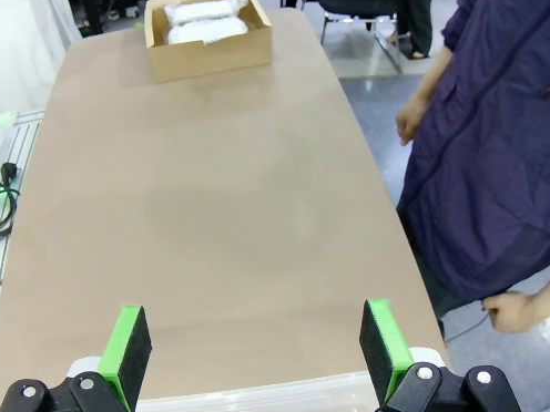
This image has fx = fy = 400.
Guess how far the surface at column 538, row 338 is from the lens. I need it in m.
1.30 meters
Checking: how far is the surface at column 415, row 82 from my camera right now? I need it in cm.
223 centimeters
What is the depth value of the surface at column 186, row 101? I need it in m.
0.72 meters
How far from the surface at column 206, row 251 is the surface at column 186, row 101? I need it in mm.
324 millimeters
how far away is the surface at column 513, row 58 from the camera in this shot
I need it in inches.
18 inches
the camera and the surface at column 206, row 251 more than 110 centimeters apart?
nope
